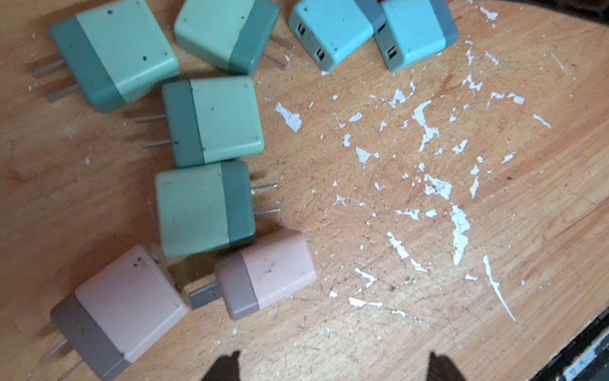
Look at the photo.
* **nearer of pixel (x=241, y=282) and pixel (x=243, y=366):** pixel (x=241, y=282)
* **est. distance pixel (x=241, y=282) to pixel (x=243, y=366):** 65 mm
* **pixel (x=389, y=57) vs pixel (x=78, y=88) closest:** pixel (x=78, y=88)
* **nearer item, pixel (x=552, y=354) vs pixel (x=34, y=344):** pixel (x=34, y=344)
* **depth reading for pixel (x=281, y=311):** 224 mm
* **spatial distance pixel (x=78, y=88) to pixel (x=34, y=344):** 120 mm
